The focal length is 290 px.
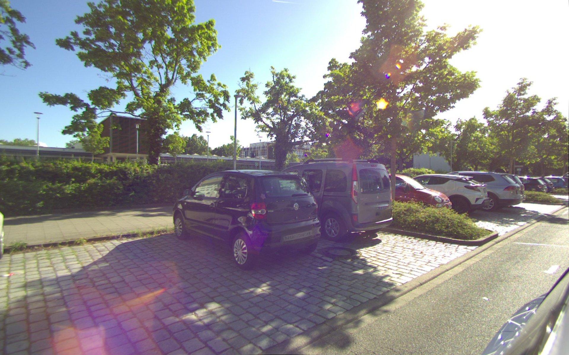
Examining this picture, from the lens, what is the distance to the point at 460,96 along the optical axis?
26.4 feet

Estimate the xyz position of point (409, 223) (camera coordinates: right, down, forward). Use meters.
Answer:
(3.43, 1.26, 7.84)

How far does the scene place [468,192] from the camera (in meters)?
10.8

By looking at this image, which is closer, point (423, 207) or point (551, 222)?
point (423, 207)

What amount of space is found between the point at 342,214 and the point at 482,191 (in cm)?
739

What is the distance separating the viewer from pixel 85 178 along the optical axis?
33.6 ft

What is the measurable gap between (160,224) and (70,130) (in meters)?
7.91

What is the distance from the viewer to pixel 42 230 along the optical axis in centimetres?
667

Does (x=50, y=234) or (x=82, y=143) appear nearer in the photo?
(x=50, y=234)

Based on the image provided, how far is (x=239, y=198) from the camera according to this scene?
4.92 metres

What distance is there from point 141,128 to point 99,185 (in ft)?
11.9

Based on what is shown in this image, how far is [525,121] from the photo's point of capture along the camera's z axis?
16517mm

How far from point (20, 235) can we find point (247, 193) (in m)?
5.13

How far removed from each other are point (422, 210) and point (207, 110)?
10622mm

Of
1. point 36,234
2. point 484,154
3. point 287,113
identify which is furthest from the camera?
point 484,154

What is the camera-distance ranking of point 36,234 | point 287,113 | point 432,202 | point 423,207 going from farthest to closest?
1. point 287,113
2. point 432,202
3. point 423,207
4. point 36,234

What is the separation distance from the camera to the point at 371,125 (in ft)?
30.0

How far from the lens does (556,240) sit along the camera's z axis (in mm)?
6801

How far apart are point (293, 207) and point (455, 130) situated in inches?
1403

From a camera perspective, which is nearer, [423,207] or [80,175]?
[423,207]

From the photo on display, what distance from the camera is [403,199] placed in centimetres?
1020

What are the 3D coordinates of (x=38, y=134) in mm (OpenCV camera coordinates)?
(-19571, -3053, 23715)

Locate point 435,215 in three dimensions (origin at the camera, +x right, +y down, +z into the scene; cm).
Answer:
(400, 103, 759)
